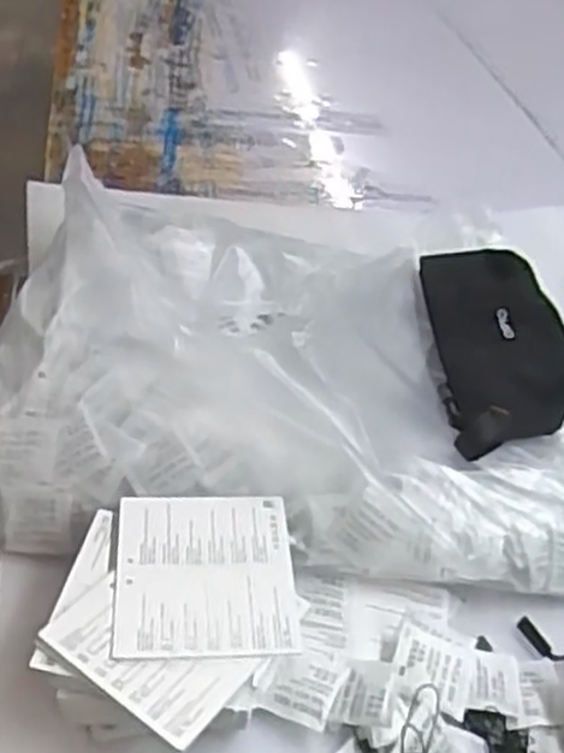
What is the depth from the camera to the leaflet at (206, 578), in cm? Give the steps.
Opposite edges: (113, 598), (298, 598)
Real size across the view ≈ 9.5 cm
Size in the image = 298 − 113 = 185 px
Focal length ≈ 880 px
Depth = focal length × real size ÷ size in the image = 880 × 9.5 ÷ 185 = 45.2 cm
